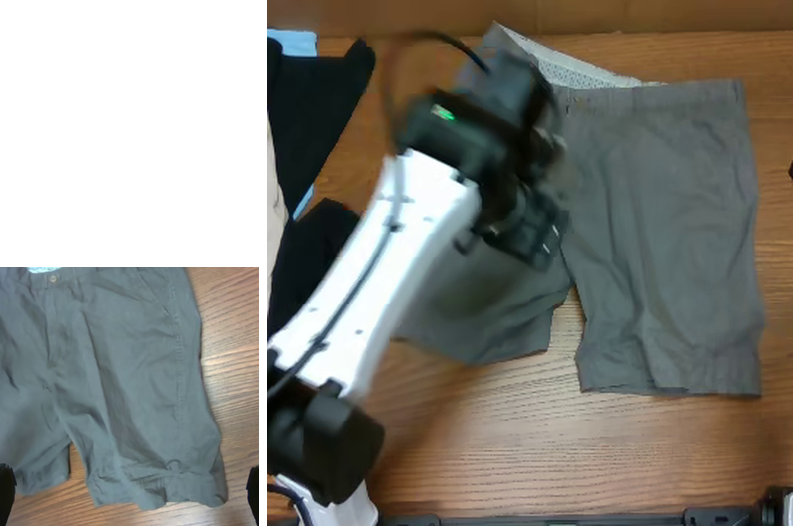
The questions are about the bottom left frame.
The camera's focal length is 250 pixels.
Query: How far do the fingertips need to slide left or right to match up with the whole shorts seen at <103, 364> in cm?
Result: left: 5.5 cm
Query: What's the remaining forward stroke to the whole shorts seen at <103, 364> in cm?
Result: around 38.0 cm
